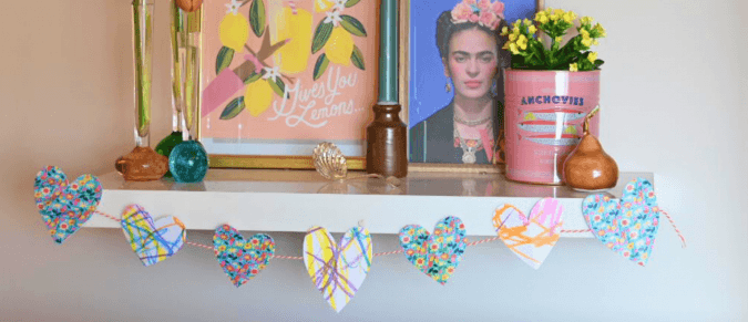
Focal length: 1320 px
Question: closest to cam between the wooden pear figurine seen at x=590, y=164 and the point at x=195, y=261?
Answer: wooden pear figurine seen at x=590, y=164

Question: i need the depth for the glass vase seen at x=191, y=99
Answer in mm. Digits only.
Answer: 1770

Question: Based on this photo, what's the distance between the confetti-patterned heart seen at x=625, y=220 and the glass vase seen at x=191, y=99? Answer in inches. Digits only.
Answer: 23.5

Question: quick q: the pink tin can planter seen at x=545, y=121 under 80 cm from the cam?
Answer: no

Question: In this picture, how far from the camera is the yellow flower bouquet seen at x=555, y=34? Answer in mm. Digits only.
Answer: 1687

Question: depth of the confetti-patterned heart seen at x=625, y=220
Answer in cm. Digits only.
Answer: 159.9

